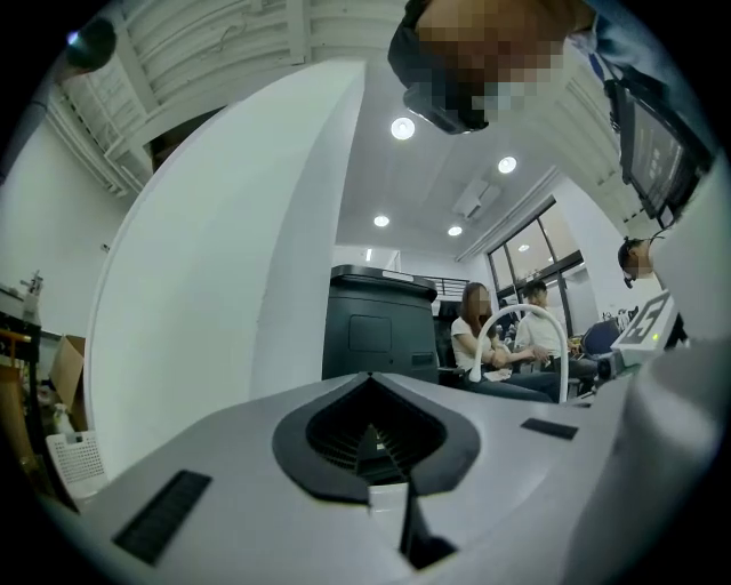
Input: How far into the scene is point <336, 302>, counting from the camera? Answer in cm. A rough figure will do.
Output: 52 cm
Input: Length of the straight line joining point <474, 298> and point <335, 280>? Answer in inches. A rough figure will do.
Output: 47 in
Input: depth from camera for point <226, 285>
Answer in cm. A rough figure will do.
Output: 15 cm
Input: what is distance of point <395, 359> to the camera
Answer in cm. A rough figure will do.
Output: 50 cm
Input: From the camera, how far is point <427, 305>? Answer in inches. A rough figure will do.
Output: 25 in
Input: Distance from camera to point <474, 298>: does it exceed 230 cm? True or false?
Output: false
